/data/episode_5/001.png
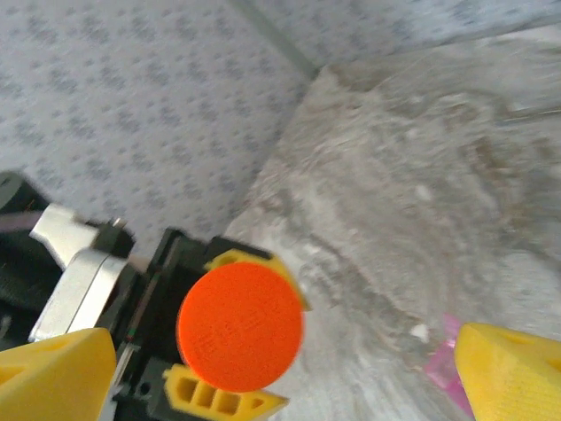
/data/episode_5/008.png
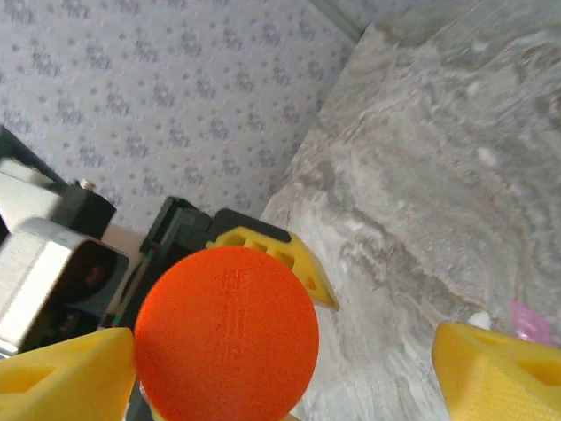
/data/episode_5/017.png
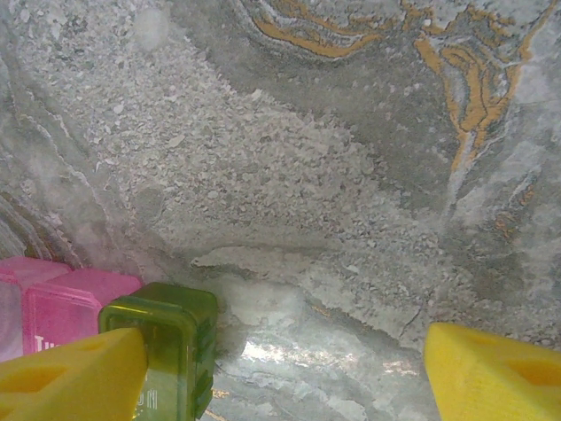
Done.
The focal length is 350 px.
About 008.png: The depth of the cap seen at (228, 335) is 9.2 cm.
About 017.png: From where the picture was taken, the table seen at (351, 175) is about 9.8 cm away.
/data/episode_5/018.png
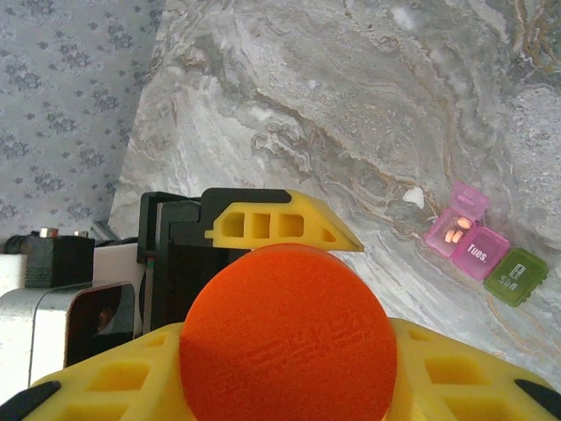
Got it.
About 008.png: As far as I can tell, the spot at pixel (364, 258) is 46.4 cm from the camera.
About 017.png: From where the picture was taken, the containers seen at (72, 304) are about 10.2 cm away.
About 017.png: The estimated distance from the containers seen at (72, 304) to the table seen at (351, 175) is 9.0 cm.
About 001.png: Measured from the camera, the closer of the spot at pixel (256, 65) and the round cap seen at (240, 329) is the round cap seen at (240, 329).
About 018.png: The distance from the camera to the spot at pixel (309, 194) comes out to 40.5 cm.
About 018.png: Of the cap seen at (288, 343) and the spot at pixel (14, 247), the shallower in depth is the cap seen at (288, 343).
